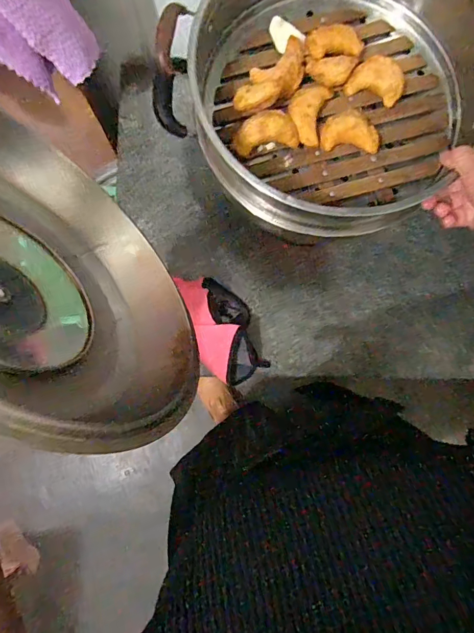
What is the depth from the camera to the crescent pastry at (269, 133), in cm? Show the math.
Edges: (232, 144), (297, 132)
Physical size parallel to the image plane ≈ 8.1 cm
Size in pixels = √((297 - 232)² + (144 - 132)²) = 66 px
Focal length ≈ 400 px
Depth = focal length × physical size / size in pixels = 400 × 8.1 / 66 = 49.1 cm
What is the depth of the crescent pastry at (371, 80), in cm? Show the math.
Edges: (352, 73), (404, 88)
Physical size parallel to the image plane ≈ 6.7 cm
Size in pixels = √((404 - 352)² + (88 - 73)²) = 54 px
Depth = focal length × physical size / size in pixels = 400 × 6.7 / 54 = 49.6 cm
